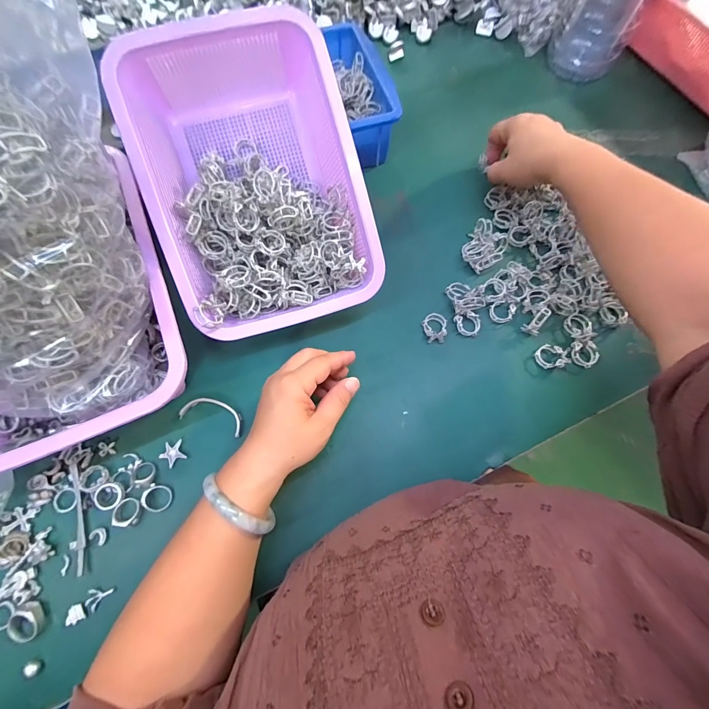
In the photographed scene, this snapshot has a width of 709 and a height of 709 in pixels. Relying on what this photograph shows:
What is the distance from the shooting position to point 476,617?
0.602 ft

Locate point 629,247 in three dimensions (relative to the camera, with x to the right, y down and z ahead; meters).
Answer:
(0.227, -0.089, 0.282)

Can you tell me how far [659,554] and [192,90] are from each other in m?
0.511

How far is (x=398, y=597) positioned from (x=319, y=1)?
0.727 m

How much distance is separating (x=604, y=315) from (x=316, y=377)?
1.118 feet

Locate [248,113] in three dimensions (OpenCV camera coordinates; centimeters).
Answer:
(-11.5, -26.1, 37.0)

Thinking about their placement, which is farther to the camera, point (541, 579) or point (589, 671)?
point (541, 579)

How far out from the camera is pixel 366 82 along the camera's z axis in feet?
1.380

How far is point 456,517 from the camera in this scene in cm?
23.6

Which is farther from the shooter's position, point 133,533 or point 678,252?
point 133,533

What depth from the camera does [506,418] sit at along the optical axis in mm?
352

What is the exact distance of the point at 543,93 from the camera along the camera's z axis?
508mm

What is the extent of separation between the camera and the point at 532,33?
52.7cm

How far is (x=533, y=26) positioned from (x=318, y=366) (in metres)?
0.636

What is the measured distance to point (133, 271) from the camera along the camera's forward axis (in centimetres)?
28.1

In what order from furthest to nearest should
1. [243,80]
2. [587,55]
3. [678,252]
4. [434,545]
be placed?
[587,55] → [243,80] → [678,252] → [434,545]

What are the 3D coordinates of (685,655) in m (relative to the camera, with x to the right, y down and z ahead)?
(0.135, 0.123, 0.140)

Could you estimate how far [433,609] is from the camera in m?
0.193

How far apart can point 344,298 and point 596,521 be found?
26.1 cm

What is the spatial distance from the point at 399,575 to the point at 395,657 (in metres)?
0.041

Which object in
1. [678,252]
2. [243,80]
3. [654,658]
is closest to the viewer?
[654,658]

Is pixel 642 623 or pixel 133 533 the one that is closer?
pixel 642 623

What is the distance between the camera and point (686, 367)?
0.233 metres
